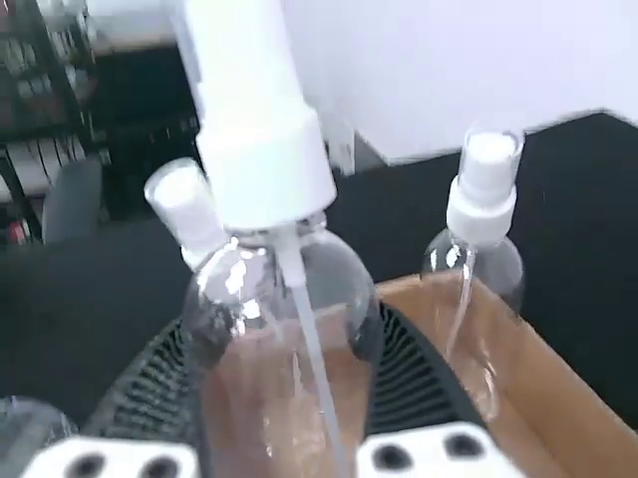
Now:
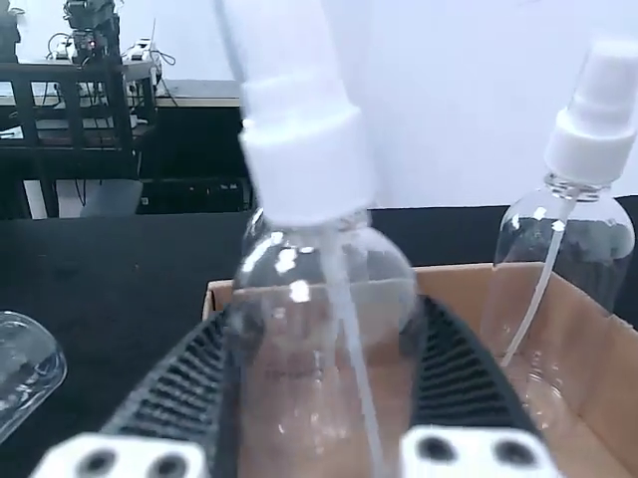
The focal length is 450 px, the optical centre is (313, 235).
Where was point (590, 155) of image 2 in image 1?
[479, 227]
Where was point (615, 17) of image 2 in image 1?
out of view
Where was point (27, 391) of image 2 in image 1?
hidden
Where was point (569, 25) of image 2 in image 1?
out of view
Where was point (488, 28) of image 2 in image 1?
out of view
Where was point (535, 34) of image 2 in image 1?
out of view
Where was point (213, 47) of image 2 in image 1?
out of view
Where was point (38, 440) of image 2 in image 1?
out of view
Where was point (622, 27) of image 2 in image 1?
out of view
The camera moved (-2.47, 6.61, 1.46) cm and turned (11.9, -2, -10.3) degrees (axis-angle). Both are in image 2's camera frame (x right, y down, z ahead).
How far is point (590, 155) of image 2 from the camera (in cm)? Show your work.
Same point in image 1: (479, 227)
Lens distortion: small
Corrected for the turn = (479, 227) rotated by (-11.9, 2, 10.3) degrees = (492, 354)
Parallax in y = 354 - 155 = 199 px
Pixels from centre = 354 - 235 = 119 px
Depth = (focal length × move down - pixels from centre × move ahead) / parallax = (450 × 6.61 - 119 × 1.46) / 199 = (2974.5 - 173.74) / 199 = 2800.76 / 199 = 14.1 cm
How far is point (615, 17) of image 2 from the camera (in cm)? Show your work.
Same point in image 1: out of view, so can't triangulate
Estimated depth ≈ 48.1 cm
